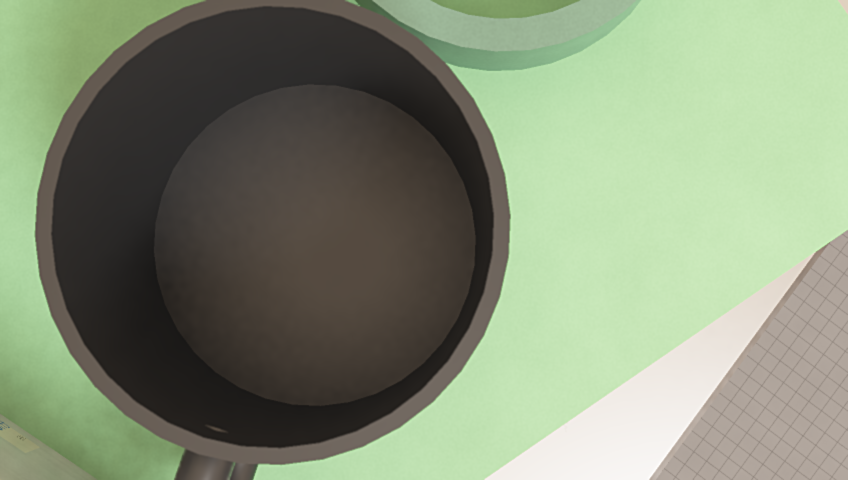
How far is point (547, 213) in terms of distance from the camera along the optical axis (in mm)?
292

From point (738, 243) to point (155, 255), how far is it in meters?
0.146

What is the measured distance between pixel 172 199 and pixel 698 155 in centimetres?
13.2

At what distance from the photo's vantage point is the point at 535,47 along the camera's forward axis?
0.269 metres

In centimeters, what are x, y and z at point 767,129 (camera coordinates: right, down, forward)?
(8.7, -2.8, 29.3)

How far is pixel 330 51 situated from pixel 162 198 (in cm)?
6.8

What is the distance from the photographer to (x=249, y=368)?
0.286 metres

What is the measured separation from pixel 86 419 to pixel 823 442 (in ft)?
2.553

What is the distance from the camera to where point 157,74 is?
22.8 centimetres

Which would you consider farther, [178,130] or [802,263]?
[802,263]

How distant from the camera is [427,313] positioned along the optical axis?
0.286 m

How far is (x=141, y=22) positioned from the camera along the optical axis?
29.4cm

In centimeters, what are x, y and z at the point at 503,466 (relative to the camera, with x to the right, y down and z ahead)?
(2.0, 5.6, 28.9)

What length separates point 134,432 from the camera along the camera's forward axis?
0.949 ft

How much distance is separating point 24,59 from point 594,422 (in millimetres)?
171

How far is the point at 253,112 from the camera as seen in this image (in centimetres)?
28.9

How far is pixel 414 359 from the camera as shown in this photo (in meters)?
0.286

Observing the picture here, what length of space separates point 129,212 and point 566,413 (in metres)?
0.117

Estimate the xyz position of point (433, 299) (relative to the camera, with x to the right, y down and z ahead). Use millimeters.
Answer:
(2, 15, 287)
